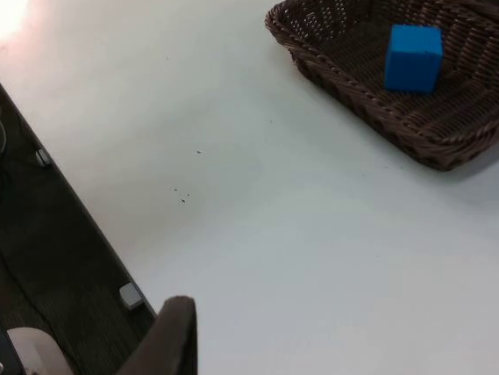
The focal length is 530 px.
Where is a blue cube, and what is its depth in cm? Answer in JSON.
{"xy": [413, 58], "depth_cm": 55.4}
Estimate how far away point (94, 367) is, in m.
1.186
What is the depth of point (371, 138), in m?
0.562
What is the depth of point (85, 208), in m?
0.529
